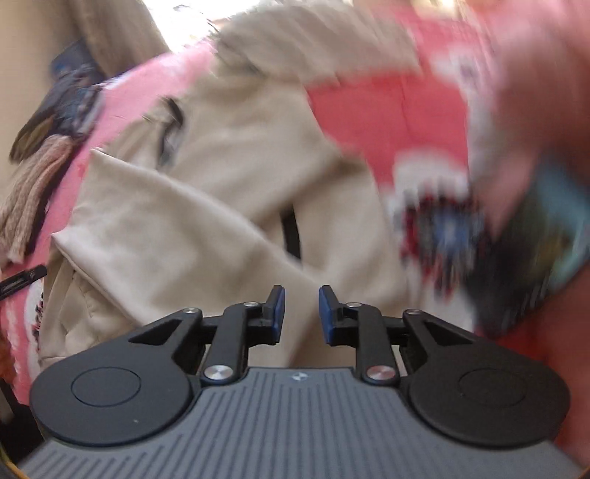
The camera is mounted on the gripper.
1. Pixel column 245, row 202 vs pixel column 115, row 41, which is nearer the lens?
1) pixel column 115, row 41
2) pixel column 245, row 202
2)
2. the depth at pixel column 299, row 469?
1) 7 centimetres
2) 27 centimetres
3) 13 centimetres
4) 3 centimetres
4)
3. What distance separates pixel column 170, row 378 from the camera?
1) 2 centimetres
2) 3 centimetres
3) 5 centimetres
3)
